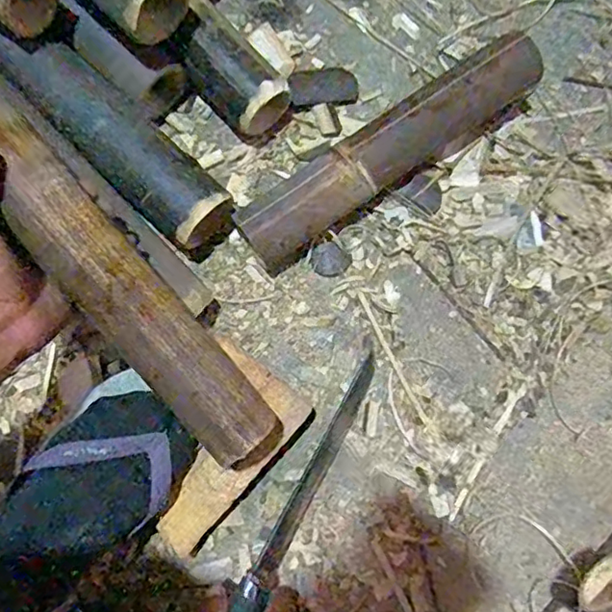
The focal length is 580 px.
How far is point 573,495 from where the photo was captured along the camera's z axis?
0.550 meters

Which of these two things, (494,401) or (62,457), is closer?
(62,457)

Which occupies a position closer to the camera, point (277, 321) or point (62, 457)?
point (62, 457)

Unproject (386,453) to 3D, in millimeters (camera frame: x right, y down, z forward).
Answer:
(76, 139, 550)

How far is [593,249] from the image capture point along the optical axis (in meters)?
0.578

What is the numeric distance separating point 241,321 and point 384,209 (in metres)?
0.179

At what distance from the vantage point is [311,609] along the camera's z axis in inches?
20.66

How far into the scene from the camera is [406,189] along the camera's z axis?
22.59 inches

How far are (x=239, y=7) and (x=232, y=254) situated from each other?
0.874 ft

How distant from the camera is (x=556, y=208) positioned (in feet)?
1.902

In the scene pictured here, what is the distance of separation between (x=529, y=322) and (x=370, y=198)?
196 mm

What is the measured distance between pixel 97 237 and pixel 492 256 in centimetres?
36.7

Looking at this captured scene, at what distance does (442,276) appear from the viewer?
22.48 inches

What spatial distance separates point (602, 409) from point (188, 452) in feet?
1.285

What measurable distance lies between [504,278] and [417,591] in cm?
30.4

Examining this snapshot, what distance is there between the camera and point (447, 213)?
573 mm

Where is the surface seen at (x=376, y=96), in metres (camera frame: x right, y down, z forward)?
(0.072, -0.214, 0.596)

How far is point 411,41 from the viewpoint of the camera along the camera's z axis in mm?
607

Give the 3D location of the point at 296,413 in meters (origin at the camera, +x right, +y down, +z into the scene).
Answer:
(-0.008, 0.095, 0.515)

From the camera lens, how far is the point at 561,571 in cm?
53.7

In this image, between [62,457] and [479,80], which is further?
[479,80]
